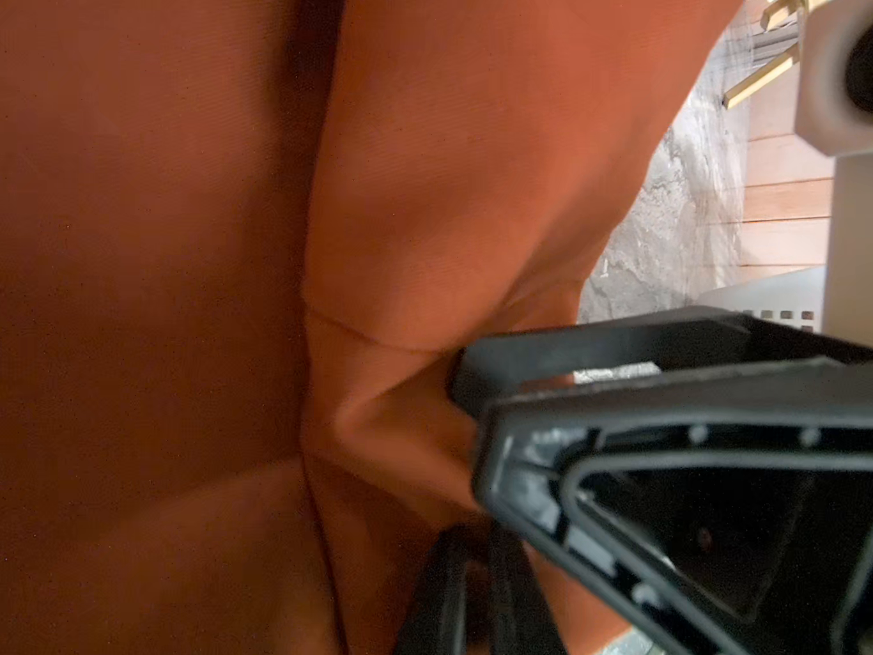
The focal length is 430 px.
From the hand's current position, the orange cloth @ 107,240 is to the left.
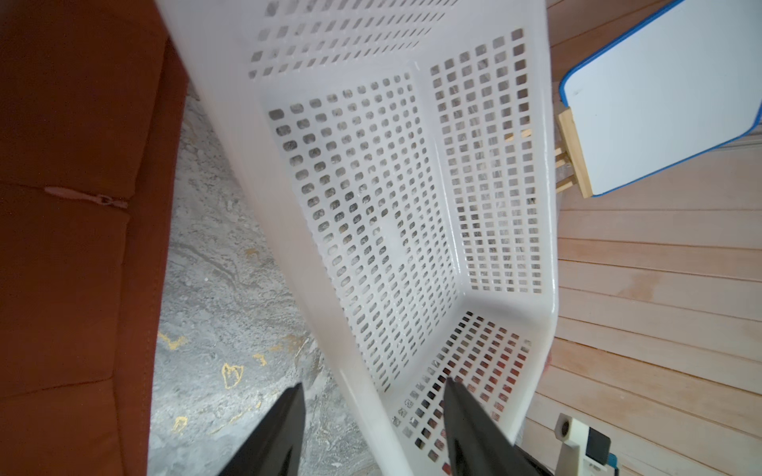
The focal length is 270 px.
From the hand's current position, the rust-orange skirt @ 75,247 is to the left.
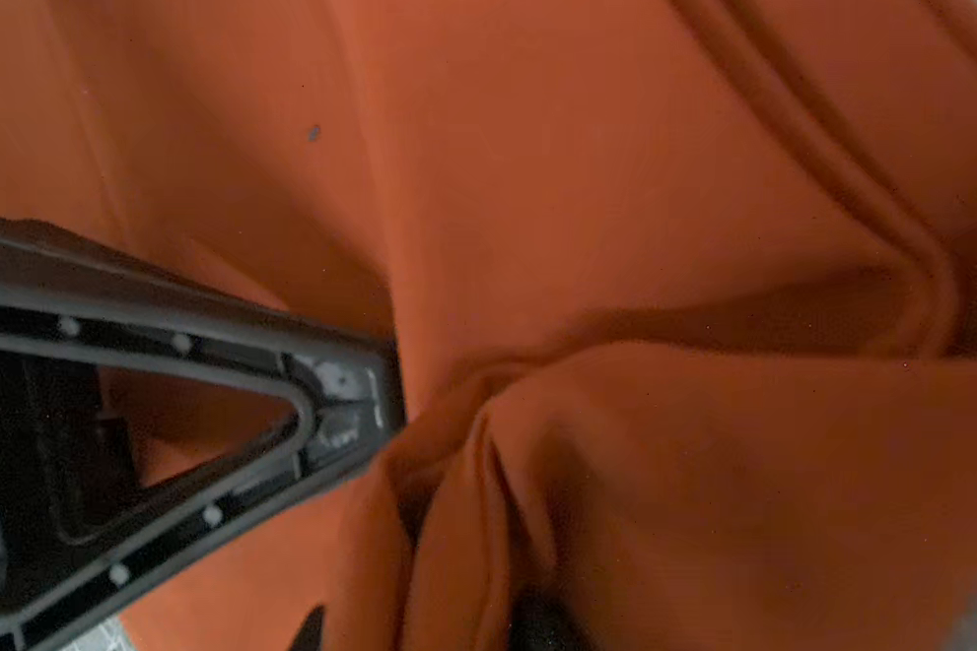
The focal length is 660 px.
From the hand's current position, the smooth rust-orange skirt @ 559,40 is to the right.
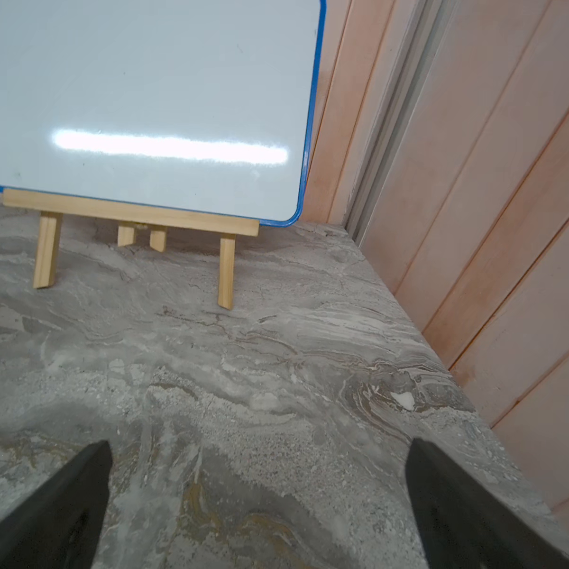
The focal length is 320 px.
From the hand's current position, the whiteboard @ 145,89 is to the left.
